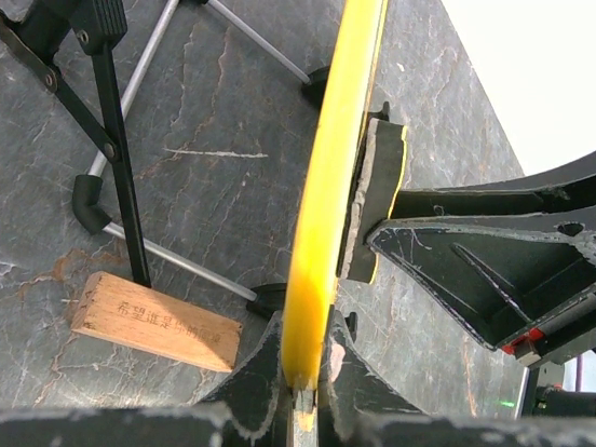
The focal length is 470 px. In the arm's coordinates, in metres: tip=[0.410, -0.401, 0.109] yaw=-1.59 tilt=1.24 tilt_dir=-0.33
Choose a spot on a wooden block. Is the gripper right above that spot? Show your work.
Wooden block: pixel (130, 315)
Spot straight below the gripper: (179, 335)
Gap right in the image ≈ -0.024 m
Gap up in the image ≈ 0.007 m
Image right, in the arm's axes = (cos(yaw), sin(yaw)) = (cos(-1.59), sin(-1.59)) = (-0.019, -1.000)
Image up, in the arm's axes = (-sin(yaw), cos(yaw)) = (1.000, -0.019)
Move = gap right × image right + gap up × image up = -0.024 × (-0.019, -1.000) + 0.007 × (1.000, -0.019) = (0.007, 0.024) m
New position = tip + move = (0.410, -0.401) + (0.007, 0.024) = (0.417, -0.377) m
Length of the move = √(0.007² + 0.024²) = 0.025 m
Lined up (within 0.02 m)? 0.025 ≥ 0.02, so no
